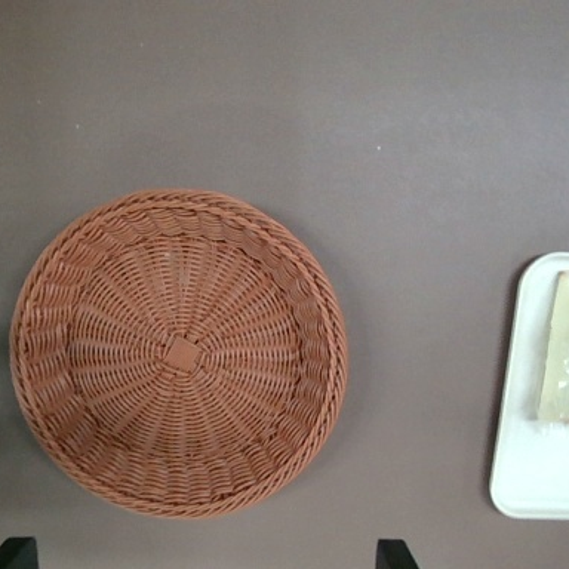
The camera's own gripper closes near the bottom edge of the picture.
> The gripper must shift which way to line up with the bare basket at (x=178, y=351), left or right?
left
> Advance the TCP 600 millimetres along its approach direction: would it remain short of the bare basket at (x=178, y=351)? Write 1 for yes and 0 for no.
0
